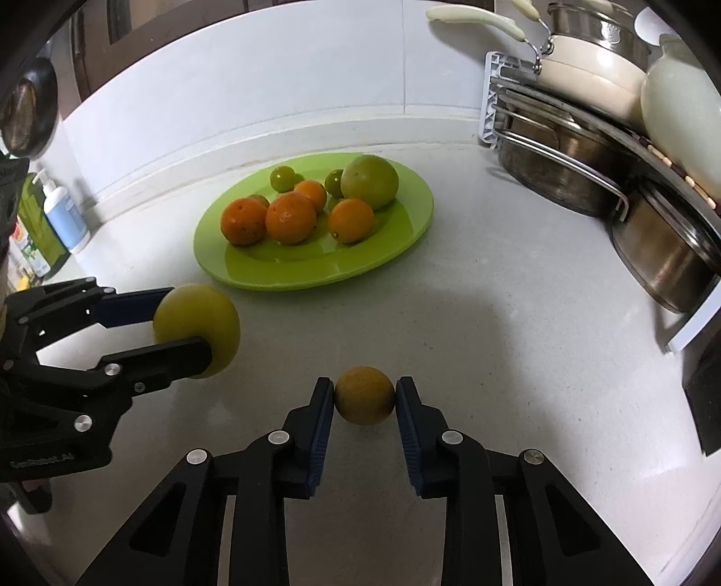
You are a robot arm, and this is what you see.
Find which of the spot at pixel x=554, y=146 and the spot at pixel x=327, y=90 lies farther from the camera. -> the spot at pixel x=327, y=90
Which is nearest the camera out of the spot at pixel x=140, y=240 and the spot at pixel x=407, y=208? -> the spot at pixel x=407, y=208
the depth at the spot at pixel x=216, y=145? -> 0.327 meters
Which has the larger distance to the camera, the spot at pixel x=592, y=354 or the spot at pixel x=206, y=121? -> the spot at pixel x=206, y=121
